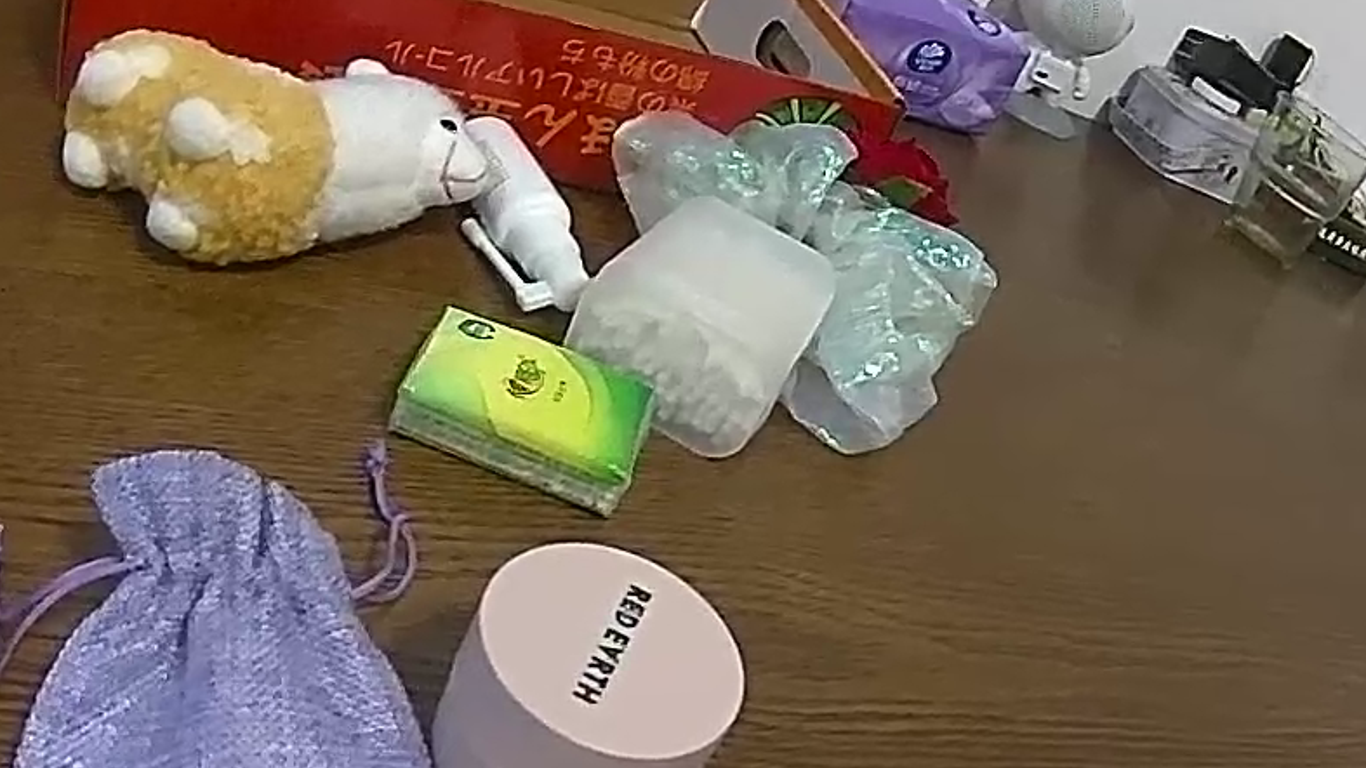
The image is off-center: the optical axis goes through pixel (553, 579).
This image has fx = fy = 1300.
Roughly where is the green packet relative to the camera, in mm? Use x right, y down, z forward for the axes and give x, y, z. (-6, -44, 352)
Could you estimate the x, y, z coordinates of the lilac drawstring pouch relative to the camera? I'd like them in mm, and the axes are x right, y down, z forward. (-59, 36, 238)
